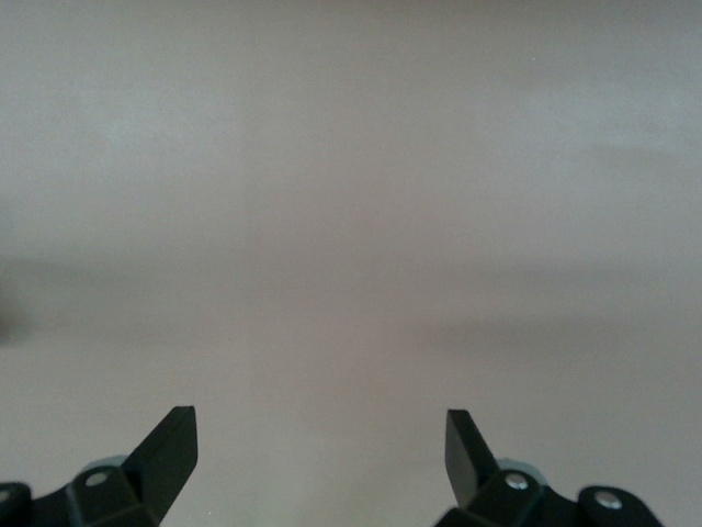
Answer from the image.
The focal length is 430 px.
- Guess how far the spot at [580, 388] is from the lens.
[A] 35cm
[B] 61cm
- [B]
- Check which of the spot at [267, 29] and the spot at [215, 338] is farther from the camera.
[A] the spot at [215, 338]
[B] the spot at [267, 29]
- [A]
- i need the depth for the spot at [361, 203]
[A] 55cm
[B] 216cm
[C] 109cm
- [A]
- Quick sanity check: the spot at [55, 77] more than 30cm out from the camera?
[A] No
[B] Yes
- [B]
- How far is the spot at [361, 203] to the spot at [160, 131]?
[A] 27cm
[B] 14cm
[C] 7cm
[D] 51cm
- [A]
